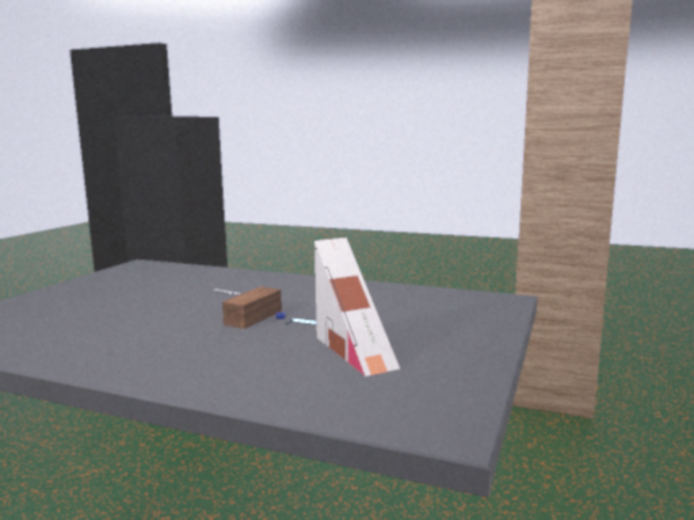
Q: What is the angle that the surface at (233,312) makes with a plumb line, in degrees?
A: 1°
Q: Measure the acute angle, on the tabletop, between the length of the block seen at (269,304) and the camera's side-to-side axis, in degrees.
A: 62°
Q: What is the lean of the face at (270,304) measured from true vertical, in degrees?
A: 1°
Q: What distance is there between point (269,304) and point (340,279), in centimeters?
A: 17.7 cm
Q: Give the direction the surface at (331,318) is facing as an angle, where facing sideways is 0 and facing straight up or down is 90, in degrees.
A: 0°
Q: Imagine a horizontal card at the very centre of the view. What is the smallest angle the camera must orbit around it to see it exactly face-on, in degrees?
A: 77°
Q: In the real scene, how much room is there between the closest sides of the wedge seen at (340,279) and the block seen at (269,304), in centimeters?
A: 10.8 cm
